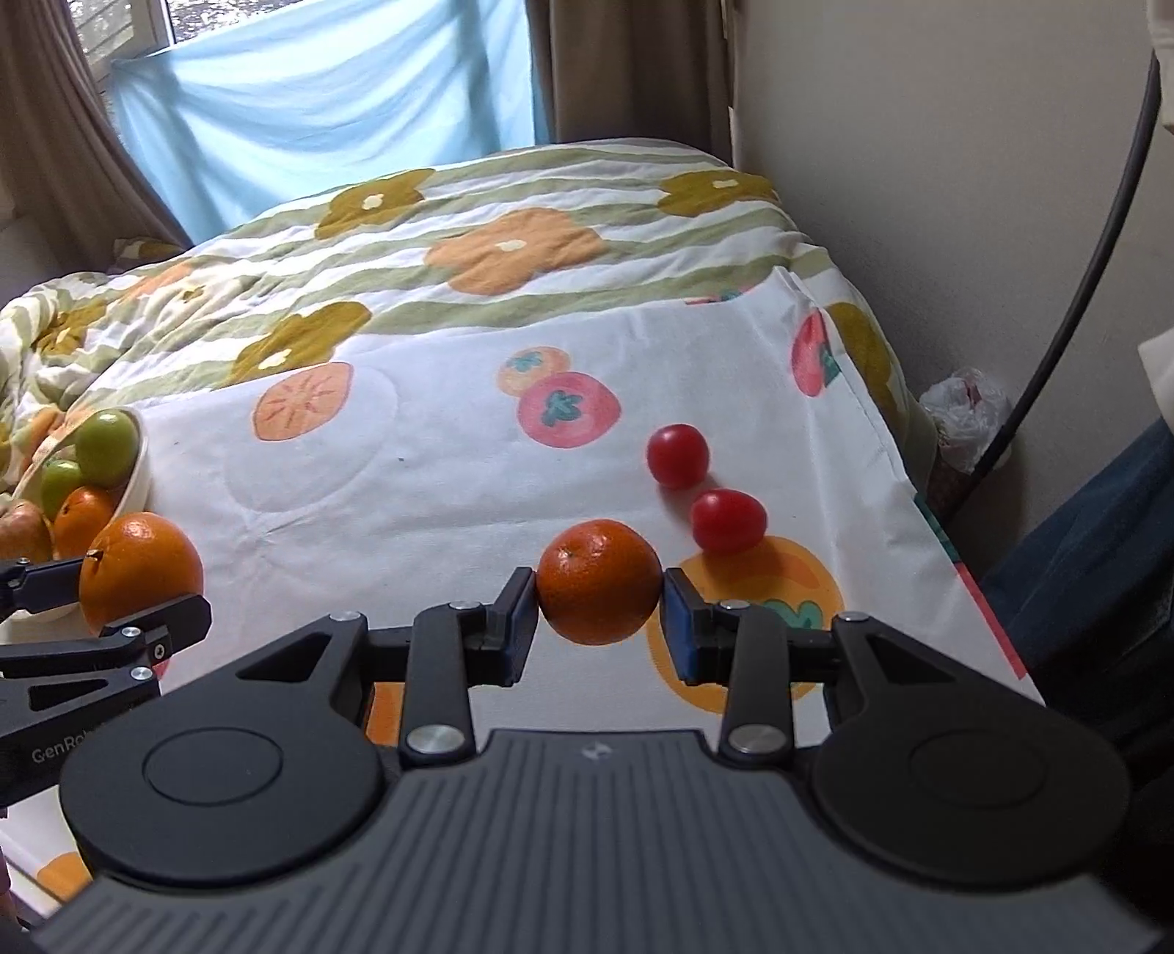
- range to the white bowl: 10 in.
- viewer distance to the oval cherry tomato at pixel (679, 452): 10 in.
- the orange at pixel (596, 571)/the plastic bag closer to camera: The orange.
